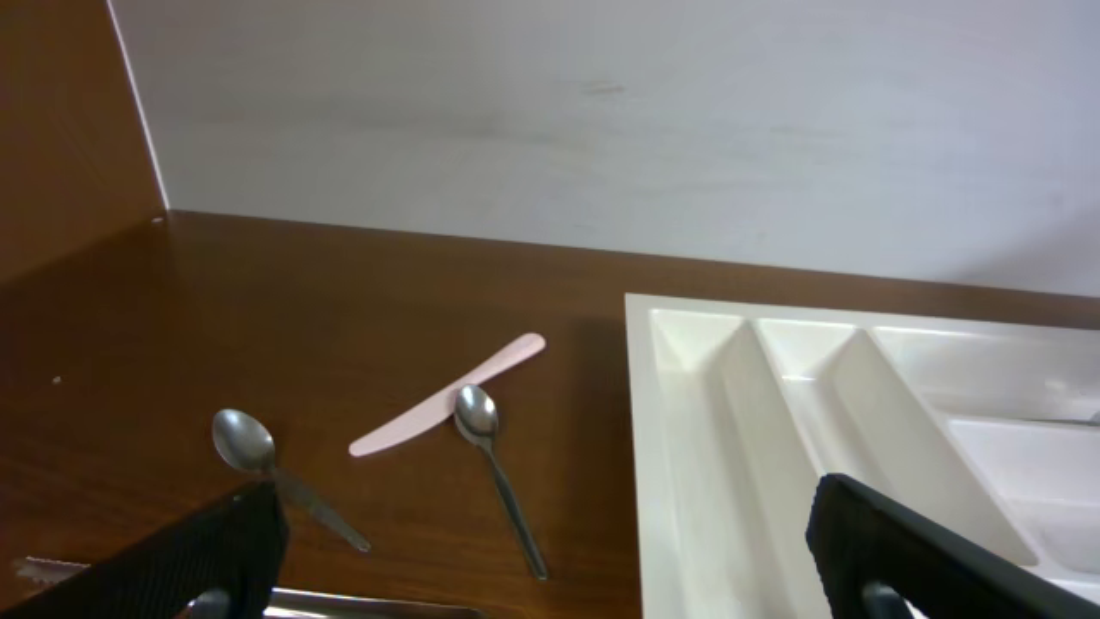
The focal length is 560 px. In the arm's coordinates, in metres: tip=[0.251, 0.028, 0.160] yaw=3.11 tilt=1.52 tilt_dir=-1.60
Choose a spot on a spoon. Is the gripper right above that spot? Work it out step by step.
Spoon: at (475, 410)
Going straight down, the gripper lands: below the image
Gap right in the image ~ -0.041 m
Gap up in the image ~ 0.208 m
Image right, in the arm's axes = (cos(yaw), sin(yaw)) = (cos(3.11), sin(3.11)) = (-1.000, 0.032)
Image up, in the arm's axes = (-sin(yaw), cos(yaw)) = (-0.032, -1.000)
Move = gap right * image right + gap up * image up = -0.041 * (-1.000, 0.032) + 0.208 * (-0.032, -1.000) = (0.034, -0.209) m
Goal = tip + move = (0.251, 0.028) + (0.034, -0.209) = (0.285, -0.181) m
Length of the move = sqrt(0.034**2 + (-0.209)**2) = 0.212 m
Lined up (within 0.02 m)? 0.212 >= 0.02, so no
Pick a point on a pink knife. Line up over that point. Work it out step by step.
Pink knife: at (430, 413)
Going straight down, the gripper lands: below the image
Gap right in the image ~ -0.072 m
Gap up in the image ~ 0.222 m
Image right, in the arm's axes = (cos(yaw), sin(yaw)) = (cos(3.11), sin(3.11)) = (-1.000, 0.032)
Image up, in the arm's axes = (-sin(yaw), cos(yaw)) = (-0.032, -1.000)
Move = gap right * image right + gap up * image up = -0.072 * (-1.000, 0.032) + 0.222 * (-0.032, -1.000) = (0.065, -0.224) m
Goal = tip + move = (0.251, 0.028) + (0.065, -0.224) = (0.316, -0.196) m
Length of the move = sqrt(0.065**2 + (-0.224)**2) = 0.233 m
Lined up before moving (within 0.02 m)? 0.233 >= 0.02, so no
